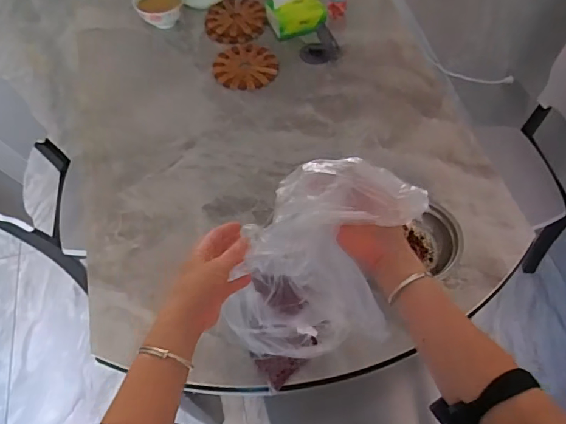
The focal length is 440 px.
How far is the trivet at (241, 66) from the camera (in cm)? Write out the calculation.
Opposite edges: (212, 66), (279, 66)
Actual size ~ 16.4 cm
Size in pixels = 279 - 212 = 67 px
Distance = focal length * actual size / size in pixels = 440 * 16.4 / 67 = 107.7 cm
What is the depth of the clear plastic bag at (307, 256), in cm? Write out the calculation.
Opposite edges: (358, 158), (291, 358)
Actual size ~ 26.2 cm
Size in pixels = sqrt((358 - 291)**2 + (358 - 158)**2) = 211 px
Distance = focal length * actual size / size in pixels = 440 * 26.2 / 211 = 54.6 cm
